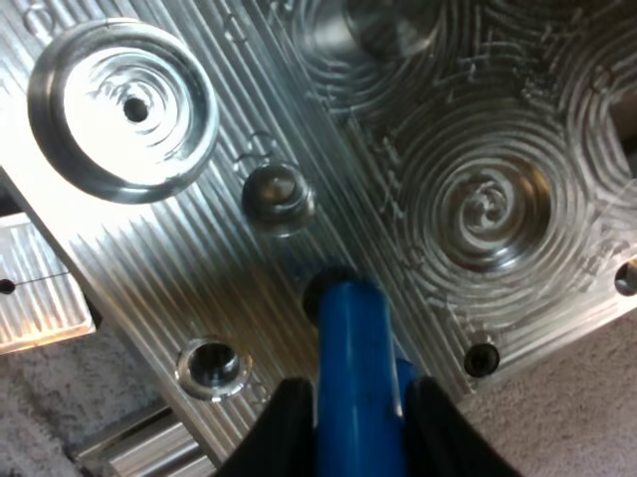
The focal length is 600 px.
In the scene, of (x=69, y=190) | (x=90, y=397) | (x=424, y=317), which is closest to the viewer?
(x=69, y=190)

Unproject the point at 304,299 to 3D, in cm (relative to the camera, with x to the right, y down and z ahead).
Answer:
(-0.6, 1.3, 15.6)

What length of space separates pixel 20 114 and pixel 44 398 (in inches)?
4.68

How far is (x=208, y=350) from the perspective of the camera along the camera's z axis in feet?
0.515

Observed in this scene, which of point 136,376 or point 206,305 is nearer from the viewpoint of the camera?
point 206,305

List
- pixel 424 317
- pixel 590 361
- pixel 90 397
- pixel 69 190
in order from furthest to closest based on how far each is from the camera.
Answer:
pixel 590 361 > pixel 90 397 > pixel 424 317 > pixel 69 190

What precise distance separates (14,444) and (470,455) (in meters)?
0.195

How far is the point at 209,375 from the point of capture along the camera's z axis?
15.9 cm

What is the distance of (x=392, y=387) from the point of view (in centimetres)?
11.1

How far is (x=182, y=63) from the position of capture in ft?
0.449

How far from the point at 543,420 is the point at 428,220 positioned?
5.40 inches

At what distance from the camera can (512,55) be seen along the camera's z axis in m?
0.146

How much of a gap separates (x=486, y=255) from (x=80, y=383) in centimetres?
14.7

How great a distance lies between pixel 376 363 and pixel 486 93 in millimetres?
74

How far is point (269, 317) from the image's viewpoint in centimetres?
15.6

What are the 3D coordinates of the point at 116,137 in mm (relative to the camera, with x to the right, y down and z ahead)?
(-49, -26, 142)

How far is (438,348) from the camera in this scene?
0.166m

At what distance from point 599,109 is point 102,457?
187mm

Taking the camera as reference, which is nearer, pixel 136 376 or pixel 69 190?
pixel 69 190

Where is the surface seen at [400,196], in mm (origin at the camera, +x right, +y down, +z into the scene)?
(19, -13, 152)

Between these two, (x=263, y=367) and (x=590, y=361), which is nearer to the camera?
(x=263, y=367)

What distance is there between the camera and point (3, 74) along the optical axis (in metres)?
0.132

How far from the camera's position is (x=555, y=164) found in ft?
0.512
